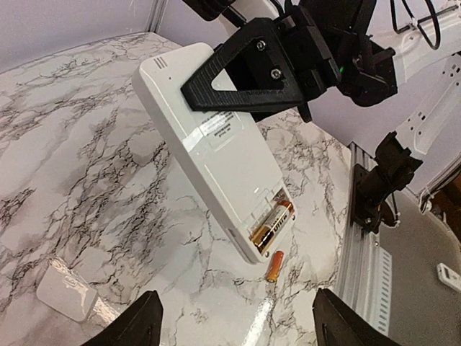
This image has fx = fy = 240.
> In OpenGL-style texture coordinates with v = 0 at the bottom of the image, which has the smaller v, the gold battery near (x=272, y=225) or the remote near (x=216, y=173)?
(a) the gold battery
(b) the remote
a
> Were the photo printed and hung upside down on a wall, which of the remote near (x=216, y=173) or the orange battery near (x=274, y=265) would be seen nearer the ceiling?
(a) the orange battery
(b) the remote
a
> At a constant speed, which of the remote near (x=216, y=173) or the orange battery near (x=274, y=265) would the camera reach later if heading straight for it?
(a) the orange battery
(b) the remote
a
